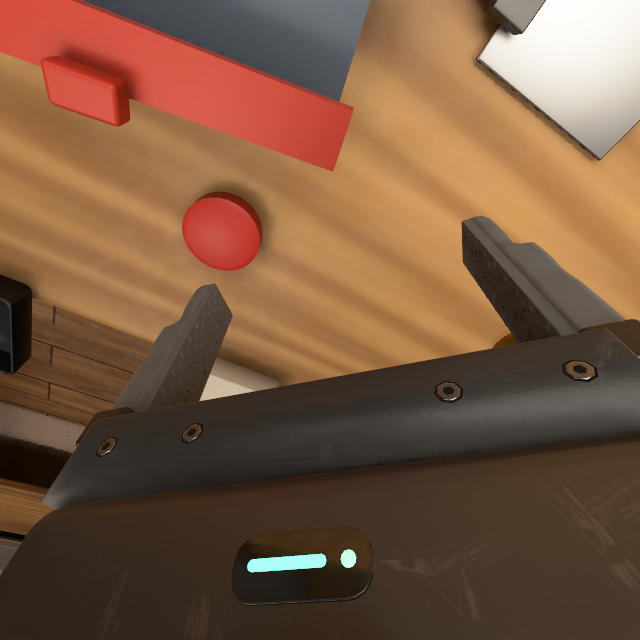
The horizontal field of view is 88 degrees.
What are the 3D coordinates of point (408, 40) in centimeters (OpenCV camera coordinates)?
(4.5, -14.3, 16.9)

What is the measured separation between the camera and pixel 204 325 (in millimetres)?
137

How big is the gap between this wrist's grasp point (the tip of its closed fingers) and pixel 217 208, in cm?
10.5

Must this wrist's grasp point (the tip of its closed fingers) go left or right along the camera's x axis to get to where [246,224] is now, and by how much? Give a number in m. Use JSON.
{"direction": "left", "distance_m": 0.055}

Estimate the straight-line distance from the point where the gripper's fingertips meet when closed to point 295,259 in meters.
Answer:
0.101

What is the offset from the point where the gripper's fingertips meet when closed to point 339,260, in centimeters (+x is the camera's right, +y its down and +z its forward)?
(0.8, -2.3, 9.5)

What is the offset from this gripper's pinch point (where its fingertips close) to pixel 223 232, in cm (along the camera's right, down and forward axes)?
(-7.1, -3.6, 6.8)

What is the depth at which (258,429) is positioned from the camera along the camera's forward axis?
6.3cm

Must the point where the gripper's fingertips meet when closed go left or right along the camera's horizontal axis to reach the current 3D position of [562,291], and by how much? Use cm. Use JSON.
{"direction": "right", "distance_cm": 5.6}

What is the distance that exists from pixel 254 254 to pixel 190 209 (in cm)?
4.9

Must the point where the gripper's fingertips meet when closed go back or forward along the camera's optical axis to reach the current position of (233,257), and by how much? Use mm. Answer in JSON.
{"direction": "forward", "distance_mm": 79}

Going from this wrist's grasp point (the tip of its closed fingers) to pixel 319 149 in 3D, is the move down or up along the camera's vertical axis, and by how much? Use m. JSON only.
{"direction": "up", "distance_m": 0.044}

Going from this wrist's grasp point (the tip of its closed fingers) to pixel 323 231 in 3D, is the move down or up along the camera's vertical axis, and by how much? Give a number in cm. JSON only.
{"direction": "up", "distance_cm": 4.1}

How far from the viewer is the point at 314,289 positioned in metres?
0.262

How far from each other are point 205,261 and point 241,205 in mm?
49

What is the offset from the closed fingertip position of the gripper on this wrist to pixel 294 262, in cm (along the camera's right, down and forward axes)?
(-2.6, -2.2, 9.7)

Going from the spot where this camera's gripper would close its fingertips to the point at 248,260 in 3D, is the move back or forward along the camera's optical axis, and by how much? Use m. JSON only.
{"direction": "forward", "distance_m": 0.081}

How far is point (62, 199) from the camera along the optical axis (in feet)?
0.733

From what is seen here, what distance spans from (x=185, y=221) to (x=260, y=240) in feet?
0.162

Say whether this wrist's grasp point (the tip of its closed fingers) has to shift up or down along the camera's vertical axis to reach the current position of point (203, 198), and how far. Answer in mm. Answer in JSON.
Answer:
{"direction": "up", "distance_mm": 55}
